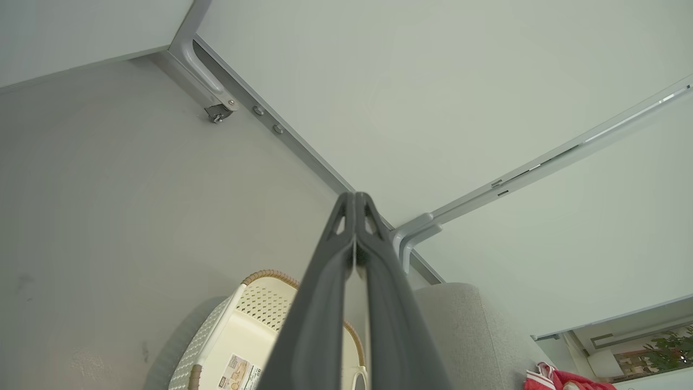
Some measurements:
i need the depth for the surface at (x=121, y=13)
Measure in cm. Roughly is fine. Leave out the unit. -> 43
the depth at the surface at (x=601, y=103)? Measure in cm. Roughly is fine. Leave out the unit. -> 69
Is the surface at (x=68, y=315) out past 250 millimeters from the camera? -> yes
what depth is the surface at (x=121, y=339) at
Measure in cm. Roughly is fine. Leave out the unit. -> 38
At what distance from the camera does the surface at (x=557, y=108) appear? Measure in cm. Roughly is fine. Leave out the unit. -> 71
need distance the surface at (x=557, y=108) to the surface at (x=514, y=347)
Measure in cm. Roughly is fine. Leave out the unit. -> 63
